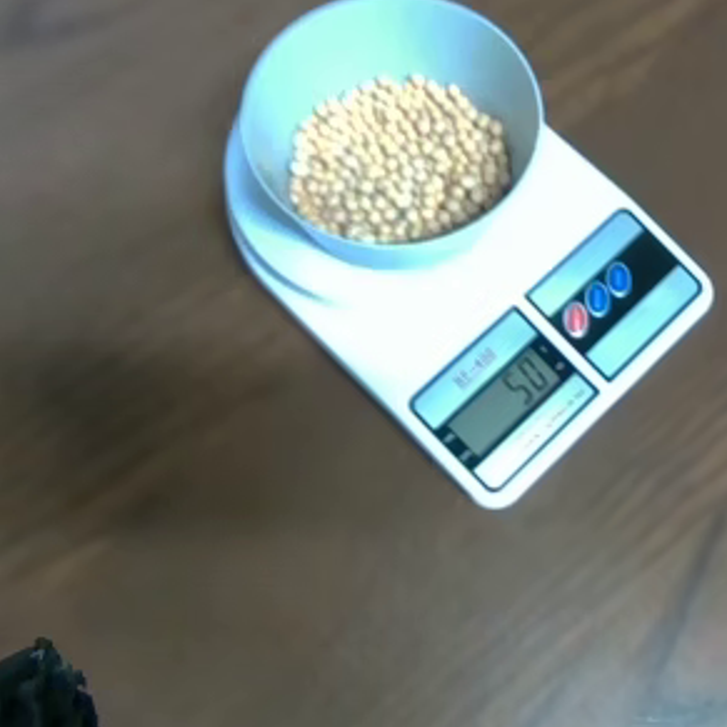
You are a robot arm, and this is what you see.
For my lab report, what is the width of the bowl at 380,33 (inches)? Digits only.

4.6

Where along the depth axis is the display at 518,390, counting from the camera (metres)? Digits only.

0.360

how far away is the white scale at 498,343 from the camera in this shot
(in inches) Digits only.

14.3

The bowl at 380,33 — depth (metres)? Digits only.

0.348

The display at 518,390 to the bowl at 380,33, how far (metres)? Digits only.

0.165

